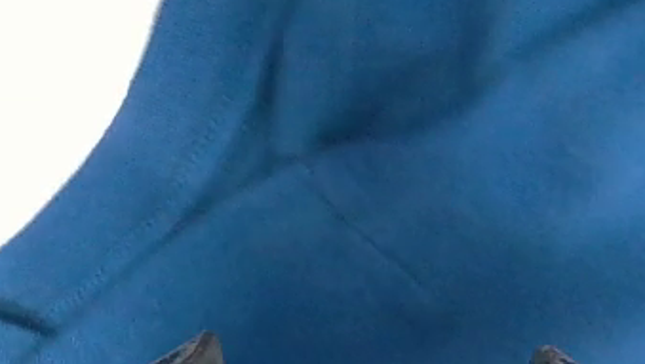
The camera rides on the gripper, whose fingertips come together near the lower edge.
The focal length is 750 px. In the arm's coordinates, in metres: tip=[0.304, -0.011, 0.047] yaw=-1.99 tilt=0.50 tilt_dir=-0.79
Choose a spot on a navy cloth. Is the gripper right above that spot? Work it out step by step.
Navy cloth: pixel (623, 92)
Going straight down, the gripper lands at: (355, 300)
Error right in the picture: about 0.060 m
Error up in the picture: about 0.047 m
Picture right, in the arm's axes = (cos(yaw), sin(yaw)) = (cos(-1.99), sin(-1.99)) = (-0.407, -0.913)
Picture up, in the arm's axes = (-sin(yaw), cos(yaw)) = (0.913, -0.407)
Move = error right * picture right + error up * picture up = 0.060 * (-0.407, -0.913) + 0.047 * (0.913, -0.407) = (0.018, -0.074) m
Target = tip + move = (0.304, -0.011) + (0.018, -0.074) = (0.322, -0.085) m
Distance to move = sqrt(0.018^2 + (-0.074)^2) = 0.076 m
Lined up (within 0.02 m)? 0.076 >= 0.02, so no
